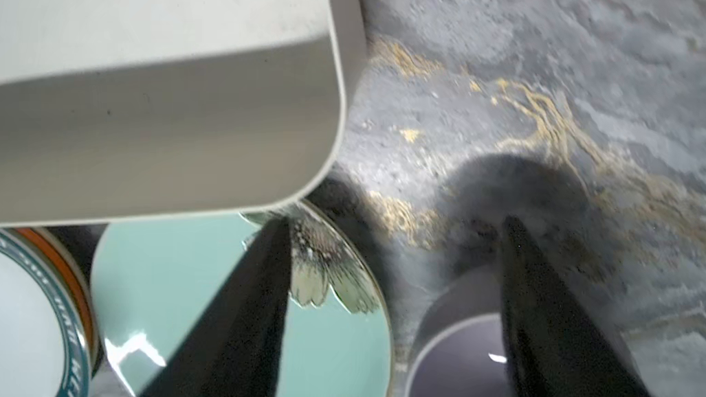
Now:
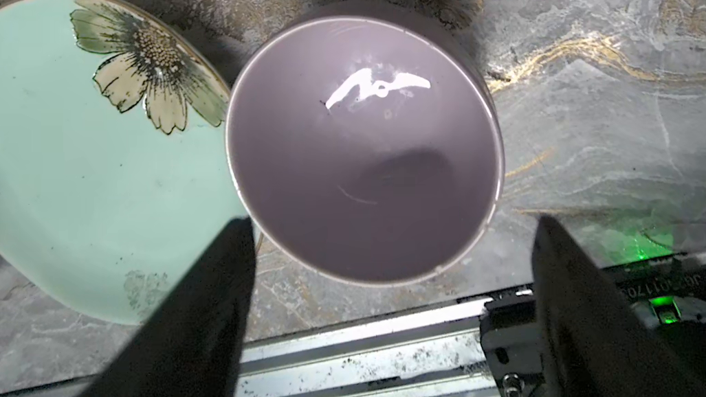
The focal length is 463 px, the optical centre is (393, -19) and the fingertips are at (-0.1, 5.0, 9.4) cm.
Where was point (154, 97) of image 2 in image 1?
[298, 271]
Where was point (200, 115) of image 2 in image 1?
[339, 298]
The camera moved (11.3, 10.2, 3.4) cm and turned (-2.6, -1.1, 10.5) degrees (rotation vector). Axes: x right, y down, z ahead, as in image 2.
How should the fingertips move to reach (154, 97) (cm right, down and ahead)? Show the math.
In image 1: (298, 271)
Lens distortion: small
Corrected for the turn = (298, 271) rotated by (2.6, 1.1, -10.5) degrees = (360, 253)
Parallax in x = 360 - 154 = 206 px
Pixels from centre = 360 - 393 = -33 px
Depth = (focal length × move right - pixels from centre × move ahead) / parallax = (463 × 11.3 - (-33) × 3.4) / 206 = (5231.9 - (-112.2)) / 206 = 5344.1 / 206 = 25.9 cm
Right of the camera ≈ -13.4 cm
Down from the camera ≈ 6.1 cm
From the fingertips = (right, down, depth) - fingertips = (-13.4, 6.1, 25.9) - (-0.1, 5.0, 9.4) = (-13.3, 1.1, 16.5) cm
Would closing now pinch that exact spot? no
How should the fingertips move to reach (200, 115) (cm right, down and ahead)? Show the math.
In image 1: (339, 298)
Lens distortion: small
Corrected for the turn = (339, 298) rotated by (2.6, 1.1, -10.5) degrees = (404, 271)
Parallax in x = 404 - 200 = 204 px
Pixels from centre = 404 - 393 = 11 px
Depth = (focal length × move right - pixels from centre × move ahead) / parallax = (463 × 11.3 - 11 × 3.4) / 204 = (5231.9 - 37.4) / 204 = 5194.5 / 204 = 25.5 cm
Right of the camera ≈ -10.6 cm
Down from the camera ≈ 6.9 cm
From the fingertips = (right, down, depth) - fingertips = (-10.6, 6.9, 25.5) - (-0.1, 5.0, 9.4) = (-10.5, 1.9, 16.1) cm
Would closing now pinch that exact spot? no
